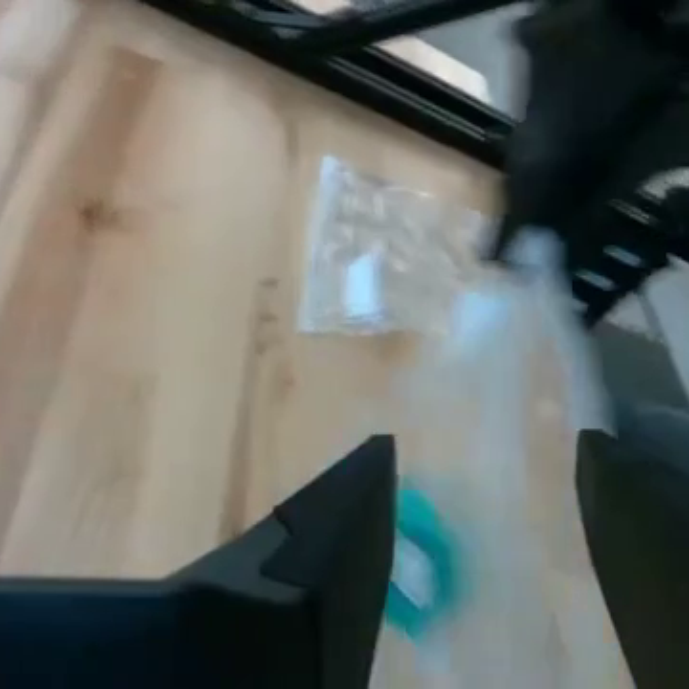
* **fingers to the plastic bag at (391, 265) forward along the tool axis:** 328 mm.
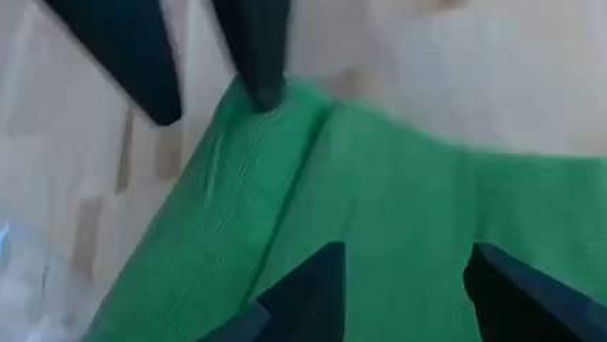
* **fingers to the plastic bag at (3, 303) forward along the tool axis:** 43 mm.
